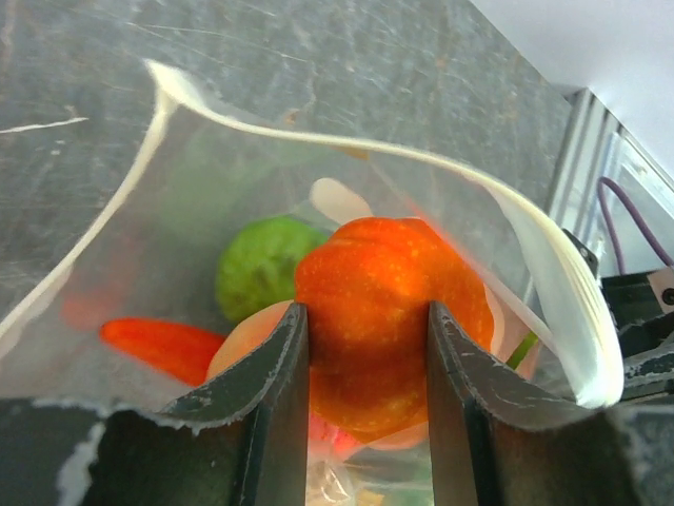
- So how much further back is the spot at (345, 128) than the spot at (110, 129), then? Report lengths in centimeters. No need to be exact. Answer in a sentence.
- With the spot at (110, 129) set to zero depth, the spot at (345, 128) sits at 8 cm.
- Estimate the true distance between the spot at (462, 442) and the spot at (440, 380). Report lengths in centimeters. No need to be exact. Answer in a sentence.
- The segment joining the spot at (462, 442) and the spot at (440, 380) has a length of 2 cm.
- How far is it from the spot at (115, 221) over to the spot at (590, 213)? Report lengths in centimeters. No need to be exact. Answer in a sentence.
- The Euclidean distance from the spot at (115, 221) to the spot at (590, 213) measures 48 cm.
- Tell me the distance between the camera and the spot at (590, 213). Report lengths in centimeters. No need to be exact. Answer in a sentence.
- The spot at (590, 213) is at a depth of 50 cm.
